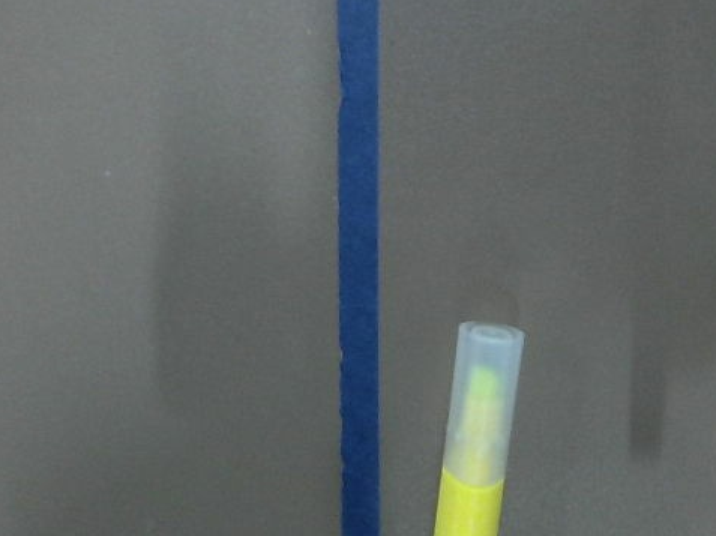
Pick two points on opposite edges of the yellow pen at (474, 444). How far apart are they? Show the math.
True size ~ 1.5 cm
Edges: (446, 441), (507, 448)
Size in the image = sqrt((507 - 446)**2 + (448 - 441)**2) = 61 px
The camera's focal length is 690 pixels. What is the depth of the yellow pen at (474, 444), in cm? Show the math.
Distance from the camera = focal length * true size / size in the image = 690 * 1.5 / 61 = 17.0 cm
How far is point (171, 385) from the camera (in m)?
0.182
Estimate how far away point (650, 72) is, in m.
0.167
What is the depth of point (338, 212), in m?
0.174
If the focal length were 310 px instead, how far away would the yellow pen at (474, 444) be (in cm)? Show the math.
Distance from the camera = focal length * true size / size in the image = 310 * 1.5 / 61 = 7.6 cm
